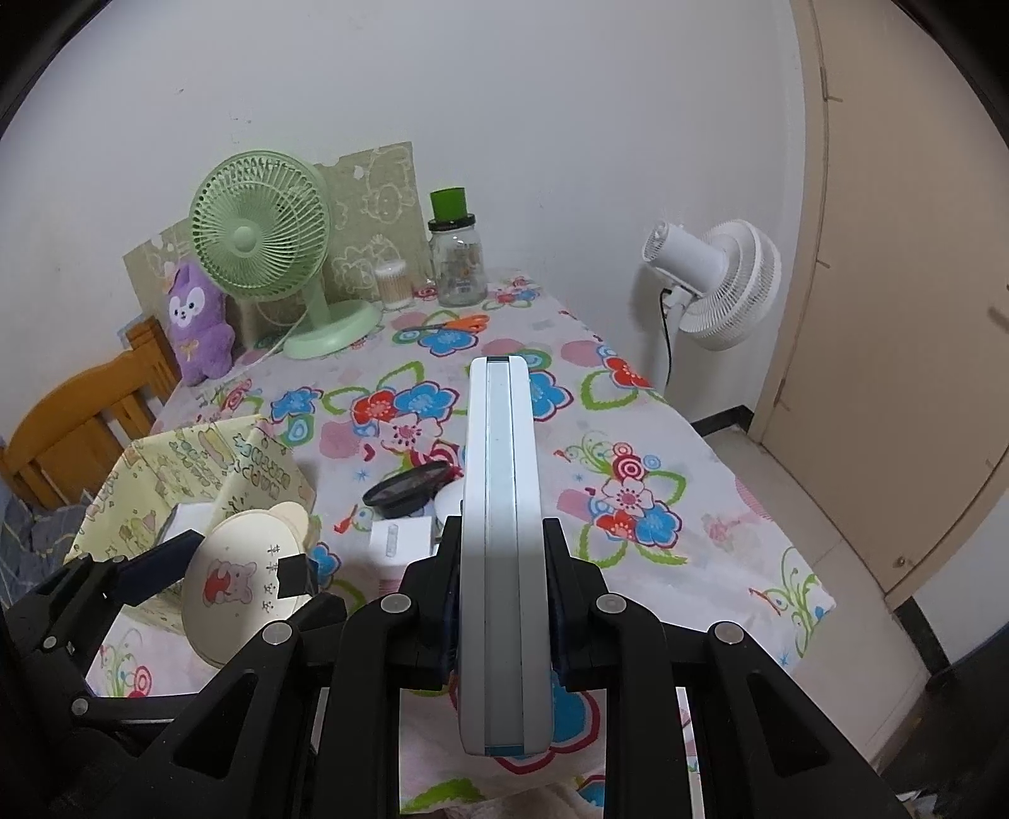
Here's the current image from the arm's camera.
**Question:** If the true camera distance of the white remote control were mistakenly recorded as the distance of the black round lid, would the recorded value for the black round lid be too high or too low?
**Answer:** Too low

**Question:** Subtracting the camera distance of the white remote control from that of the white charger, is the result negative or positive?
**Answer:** Positive

